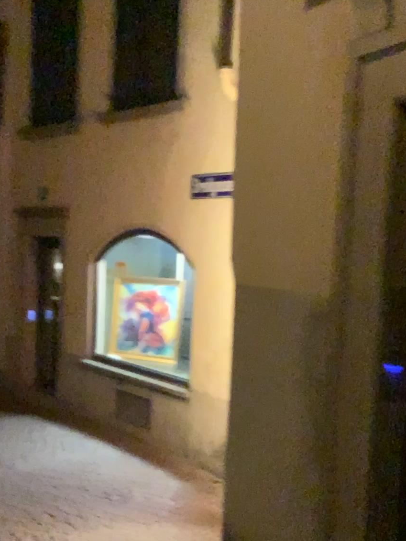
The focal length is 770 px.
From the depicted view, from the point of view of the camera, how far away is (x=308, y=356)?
343cm

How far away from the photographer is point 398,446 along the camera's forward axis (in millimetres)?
3050

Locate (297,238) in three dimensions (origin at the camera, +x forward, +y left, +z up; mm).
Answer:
(3708, -452, 152)

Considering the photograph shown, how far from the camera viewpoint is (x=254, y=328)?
3839 millimetres

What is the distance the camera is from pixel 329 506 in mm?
3245

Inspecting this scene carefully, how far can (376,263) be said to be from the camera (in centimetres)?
304

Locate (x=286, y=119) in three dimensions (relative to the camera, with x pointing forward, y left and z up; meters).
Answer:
(3.79, -0.41, 0.72)

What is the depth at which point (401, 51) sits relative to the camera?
2.97 metres

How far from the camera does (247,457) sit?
393cm

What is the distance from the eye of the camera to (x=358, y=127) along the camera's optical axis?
3230 millimetres

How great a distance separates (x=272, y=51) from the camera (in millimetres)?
3875

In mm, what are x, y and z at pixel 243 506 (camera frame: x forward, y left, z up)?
(3969, -215, -1241)
